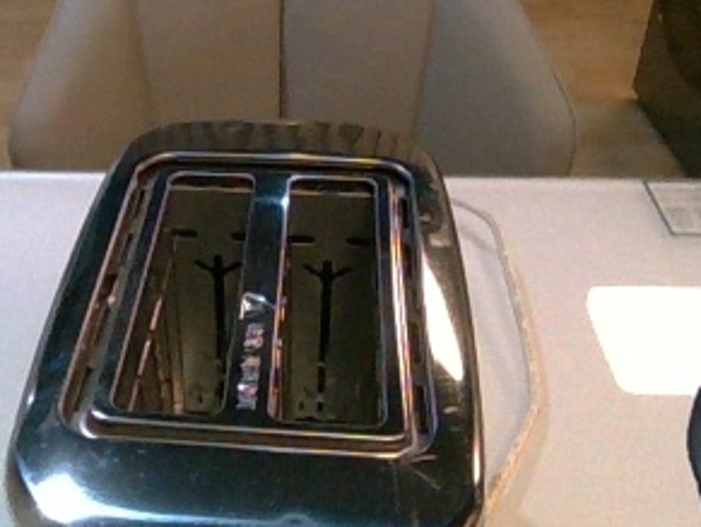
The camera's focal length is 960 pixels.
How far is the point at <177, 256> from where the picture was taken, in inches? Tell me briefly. The point at <177, 256> sits 16.6 in from the camera.
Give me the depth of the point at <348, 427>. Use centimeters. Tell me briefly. The camera is separated from the point at <348, 427> by 31.0 cm.
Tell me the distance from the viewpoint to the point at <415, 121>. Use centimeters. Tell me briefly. In camera coordinates, the point at <415, 121> has a depth of 92.5 cm.
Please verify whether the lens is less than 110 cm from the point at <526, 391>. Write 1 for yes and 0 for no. 1
